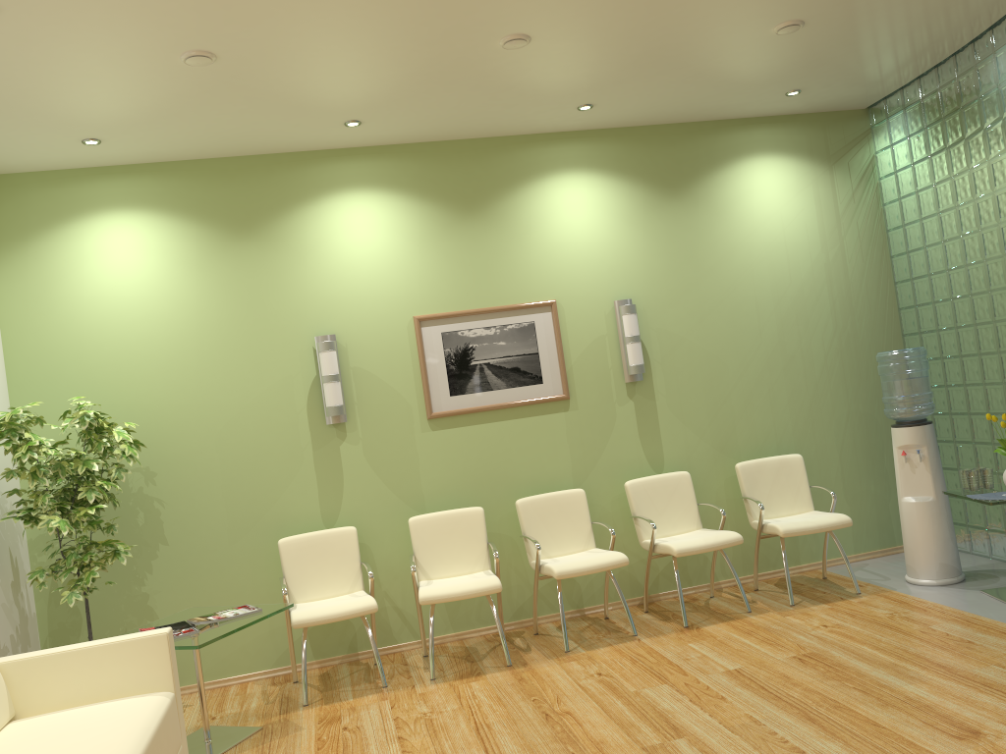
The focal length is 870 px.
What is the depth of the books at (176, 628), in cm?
437.4
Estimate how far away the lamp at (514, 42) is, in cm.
444.9
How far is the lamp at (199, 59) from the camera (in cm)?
412.5
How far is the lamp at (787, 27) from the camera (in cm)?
477.3
